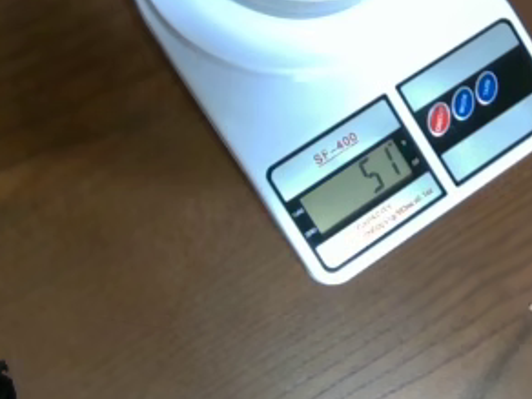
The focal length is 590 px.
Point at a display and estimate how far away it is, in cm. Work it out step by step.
Position in the image: (378, 170)
Edges: (310, 215), (402, 155)
Size in pixels = √((402 − 310)² + (215 − 155)²) = 110 px
True size ≈ 5.1 cm
Depth = focal length × true size / size in pixels = 590 × 5.1 / 110 = 27.4 cm
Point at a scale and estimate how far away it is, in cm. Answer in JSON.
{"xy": [378, 104], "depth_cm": 27.3}
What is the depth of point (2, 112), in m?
0.28
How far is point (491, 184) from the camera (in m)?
0.29
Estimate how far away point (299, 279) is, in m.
0.28
